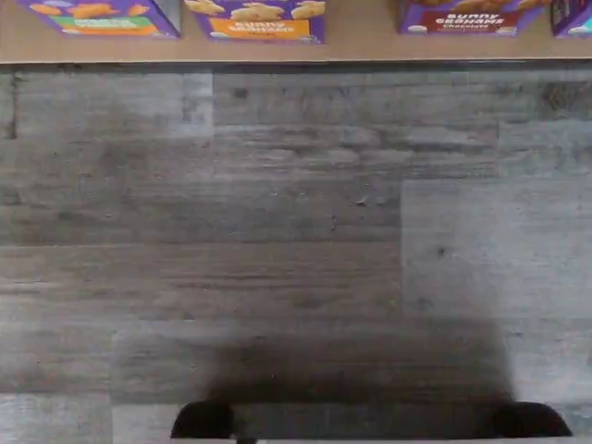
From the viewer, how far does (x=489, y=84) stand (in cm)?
72.5

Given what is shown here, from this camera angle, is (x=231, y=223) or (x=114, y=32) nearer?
(x=114, y=32)

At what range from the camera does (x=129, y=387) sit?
29.48 inches

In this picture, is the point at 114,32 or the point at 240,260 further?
the point at 240,260

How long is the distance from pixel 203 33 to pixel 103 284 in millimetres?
350

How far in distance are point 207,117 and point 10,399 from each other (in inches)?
18.24

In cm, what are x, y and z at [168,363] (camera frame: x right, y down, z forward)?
(-18.0, 17.6, 74.6)

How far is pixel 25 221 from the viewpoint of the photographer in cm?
75.1

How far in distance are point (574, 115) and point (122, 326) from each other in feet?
2.14

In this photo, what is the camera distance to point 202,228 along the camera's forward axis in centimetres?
74.2

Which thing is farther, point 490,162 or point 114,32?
point 490,162

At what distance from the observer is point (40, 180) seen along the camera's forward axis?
750 millimetres

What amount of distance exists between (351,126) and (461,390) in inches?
14.75

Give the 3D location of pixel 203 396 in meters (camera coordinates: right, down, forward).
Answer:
(-0.134, 0.218, 0.745)

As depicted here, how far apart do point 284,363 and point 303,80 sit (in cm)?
37.5

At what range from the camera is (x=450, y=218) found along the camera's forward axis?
73.0 cm

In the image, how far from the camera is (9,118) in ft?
2.46

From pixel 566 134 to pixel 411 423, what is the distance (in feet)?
1.39

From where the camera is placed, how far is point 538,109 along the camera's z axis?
2.372 feet

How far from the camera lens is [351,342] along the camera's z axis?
738mm

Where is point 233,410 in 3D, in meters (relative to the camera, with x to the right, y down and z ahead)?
(-0.094, 0.236, 0.743)
